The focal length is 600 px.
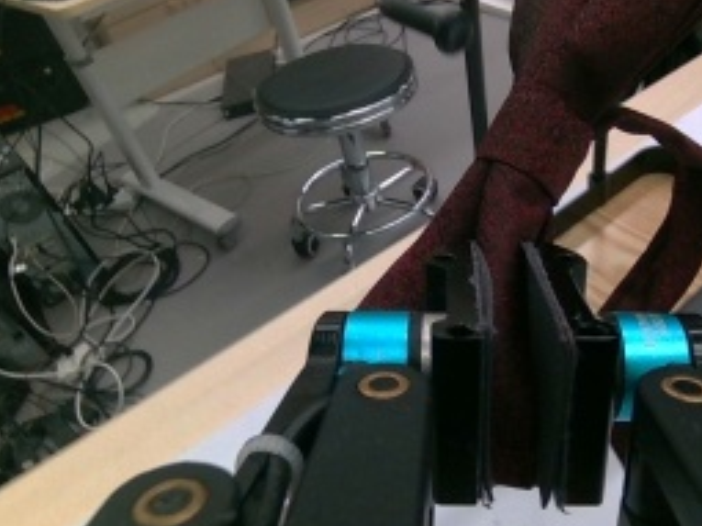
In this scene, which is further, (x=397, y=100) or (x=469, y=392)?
(x=397, y=100)

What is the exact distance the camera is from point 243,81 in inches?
91.11

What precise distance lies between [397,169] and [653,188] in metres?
1.317

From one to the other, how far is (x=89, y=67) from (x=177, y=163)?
508 millimetres

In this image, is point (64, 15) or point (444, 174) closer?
point (64, 15)

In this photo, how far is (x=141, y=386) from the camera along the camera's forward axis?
1321mm

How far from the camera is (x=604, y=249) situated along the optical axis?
33.6cm

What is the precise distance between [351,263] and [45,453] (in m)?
0.708

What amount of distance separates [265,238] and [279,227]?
0.049m

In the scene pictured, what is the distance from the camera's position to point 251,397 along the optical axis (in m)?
0.352

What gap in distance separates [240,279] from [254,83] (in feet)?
3.402

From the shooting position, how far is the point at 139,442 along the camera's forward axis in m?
0.353

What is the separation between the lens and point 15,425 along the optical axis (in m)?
1.287

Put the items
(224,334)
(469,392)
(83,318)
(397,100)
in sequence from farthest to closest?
1. (83,318)
2. (224,334)
3. (397,100)
4. (469,392)

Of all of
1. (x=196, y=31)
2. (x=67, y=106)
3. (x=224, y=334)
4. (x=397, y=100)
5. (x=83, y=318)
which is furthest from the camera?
(x=67, y=106)

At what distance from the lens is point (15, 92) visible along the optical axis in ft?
7.988

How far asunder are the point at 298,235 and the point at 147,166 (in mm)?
527

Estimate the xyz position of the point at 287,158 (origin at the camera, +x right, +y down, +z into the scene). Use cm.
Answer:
(-18.5, -32.0, 188.2)

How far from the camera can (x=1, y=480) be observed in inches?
47.15

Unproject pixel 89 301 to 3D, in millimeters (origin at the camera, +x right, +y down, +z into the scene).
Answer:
(-613, 92, 1533)

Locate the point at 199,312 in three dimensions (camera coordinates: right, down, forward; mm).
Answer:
(-342, 115, 1455)

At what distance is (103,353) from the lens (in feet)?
4.598

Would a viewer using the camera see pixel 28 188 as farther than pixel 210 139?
No
